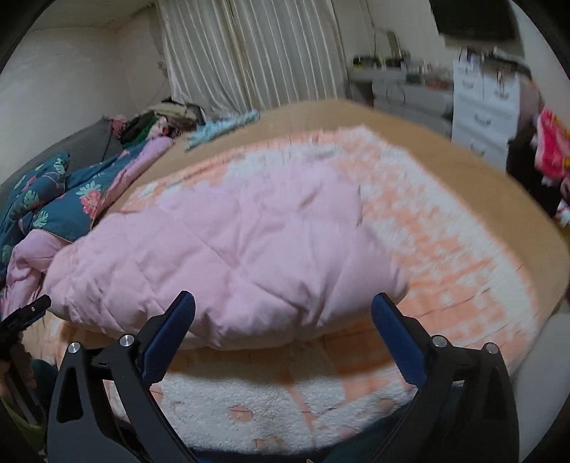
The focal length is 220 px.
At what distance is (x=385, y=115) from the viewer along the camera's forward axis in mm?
834

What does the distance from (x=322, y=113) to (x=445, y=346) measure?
1.225 m

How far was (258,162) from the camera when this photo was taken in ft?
2.104

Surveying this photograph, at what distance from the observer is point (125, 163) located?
3.278 ft

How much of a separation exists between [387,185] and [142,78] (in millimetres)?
3391

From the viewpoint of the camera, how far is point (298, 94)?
7.860 feet

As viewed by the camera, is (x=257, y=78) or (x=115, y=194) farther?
(x=257, y=78)

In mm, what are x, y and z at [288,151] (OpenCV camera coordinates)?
(16, -254, 644)

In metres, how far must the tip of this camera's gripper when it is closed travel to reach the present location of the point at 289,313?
0.024

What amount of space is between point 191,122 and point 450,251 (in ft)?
8.555

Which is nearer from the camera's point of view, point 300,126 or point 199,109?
point 300,126

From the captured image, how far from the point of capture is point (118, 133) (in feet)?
5.356

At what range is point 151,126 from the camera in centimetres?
173.5

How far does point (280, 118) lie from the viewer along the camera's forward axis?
3.812 feet

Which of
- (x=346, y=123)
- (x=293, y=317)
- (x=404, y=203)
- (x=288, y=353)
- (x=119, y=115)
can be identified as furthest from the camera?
(x=119, y=115)

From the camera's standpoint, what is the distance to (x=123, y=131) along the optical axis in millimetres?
1664

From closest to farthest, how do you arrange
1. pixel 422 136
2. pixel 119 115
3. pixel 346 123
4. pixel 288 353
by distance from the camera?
pixel 288 353 < pixel 422 136 < pixel 346 123 < pixel 119 115

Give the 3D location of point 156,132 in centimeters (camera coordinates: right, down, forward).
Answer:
(-123.8, -99.2, 170.5)

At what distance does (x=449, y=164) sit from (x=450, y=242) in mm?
298

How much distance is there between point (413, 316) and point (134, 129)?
2.475m

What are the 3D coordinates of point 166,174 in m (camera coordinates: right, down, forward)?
(-0.528, -0.271, 0.866)

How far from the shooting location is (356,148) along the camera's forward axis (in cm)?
55.8

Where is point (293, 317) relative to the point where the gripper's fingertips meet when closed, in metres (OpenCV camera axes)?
(0.006, 0.022, 0.016)

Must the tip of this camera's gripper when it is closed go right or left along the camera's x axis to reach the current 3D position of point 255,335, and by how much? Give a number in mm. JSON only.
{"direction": "left", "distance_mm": 22}

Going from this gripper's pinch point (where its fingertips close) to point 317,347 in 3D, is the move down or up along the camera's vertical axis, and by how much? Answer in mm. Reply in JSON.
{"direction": "down", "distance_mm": 83}

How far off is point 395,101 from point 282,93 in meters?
1.467

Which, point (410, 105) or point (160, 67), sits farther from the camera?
point (160, 67)
